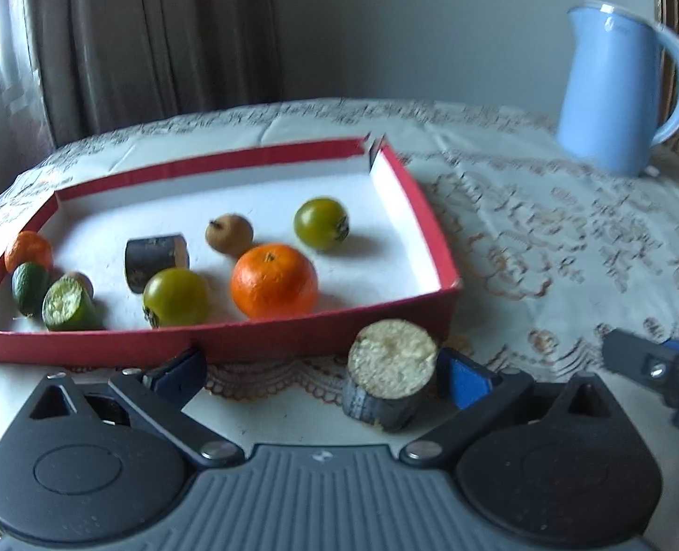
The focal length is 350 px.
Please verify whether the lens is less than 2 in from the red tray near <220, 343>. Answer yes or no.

No

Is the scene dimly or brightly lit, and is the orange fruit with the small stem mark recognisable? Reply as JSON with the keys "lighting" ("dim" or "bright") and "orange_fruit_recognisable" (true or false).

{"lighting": "dim", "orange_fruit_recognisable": true}

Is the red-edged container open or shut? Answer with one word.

Open

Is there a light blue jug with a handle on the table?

Yes, there is.

